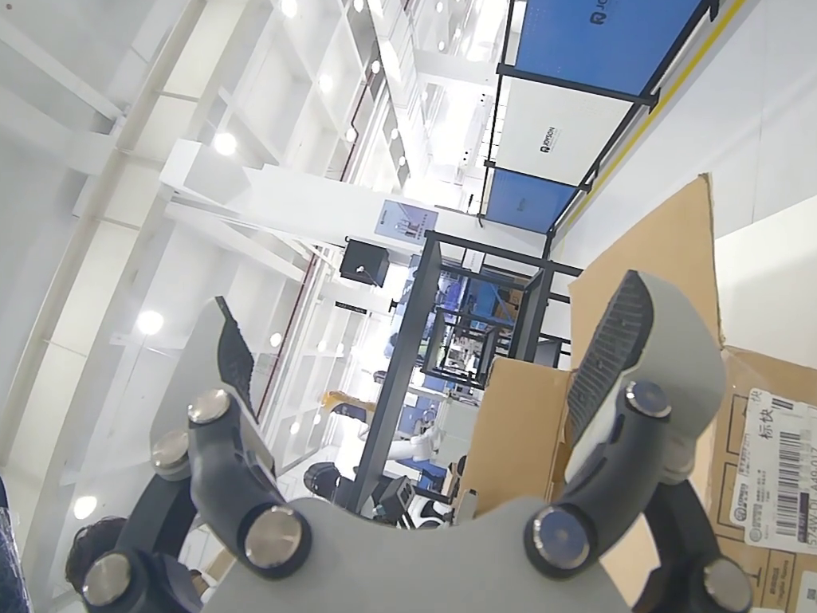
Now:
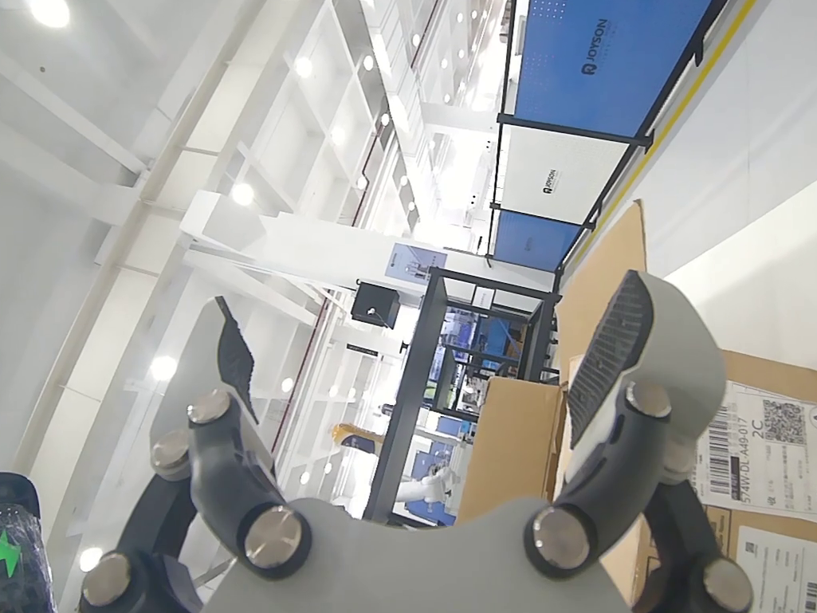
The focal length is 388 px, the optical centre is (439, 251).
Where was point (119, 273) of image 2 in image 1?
[98, 225]
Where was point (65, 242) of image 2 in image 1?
[41, 193]
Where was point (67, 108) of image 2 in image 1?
[35, 49]
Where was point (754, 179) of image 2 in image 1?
[763, 147]
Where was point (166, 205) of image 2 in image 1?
[145, 154]
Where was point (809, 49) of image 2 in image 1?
out of view
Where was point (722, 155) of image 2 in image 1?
[730, 120]
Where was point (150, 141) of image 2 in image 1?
[125, 85]
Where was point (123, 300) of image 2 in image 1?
[105, 253]
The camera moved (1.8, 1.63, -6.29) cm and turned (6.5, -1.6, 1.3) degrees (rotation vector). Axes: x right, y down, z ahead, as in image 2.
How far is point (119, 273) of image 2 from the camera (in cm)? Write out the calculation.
In image 1: (98, 225)
Lens distortion: too large to triangulate
Depth by eye: about 338.4 cm
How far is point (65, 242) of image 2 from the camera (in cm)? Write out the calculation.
In image 1: (41, 193)
Lens distortion: too large to triangulate
Depth by eye: about 333.8 cm
